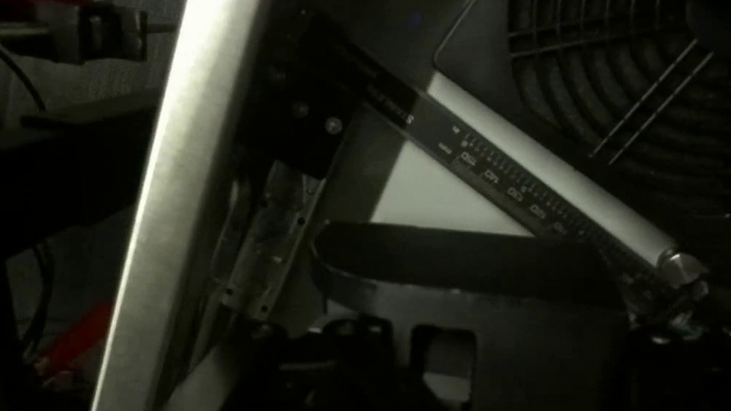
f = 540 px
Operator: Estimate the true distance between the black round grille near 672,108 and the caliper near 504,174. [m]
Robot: 0.05 m
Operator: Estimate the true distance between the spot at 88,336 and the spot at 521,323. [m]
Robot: 0.36 m
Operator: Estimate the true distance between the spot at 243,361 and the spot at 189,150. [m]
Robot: 0.05 m
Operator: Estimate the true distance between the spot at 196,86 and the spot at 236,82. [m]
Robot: 0.01 m
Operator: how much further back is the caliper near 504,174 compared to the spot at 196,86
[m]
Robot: 0.06 m
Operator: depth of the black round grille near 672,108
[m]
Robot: 0.17 m
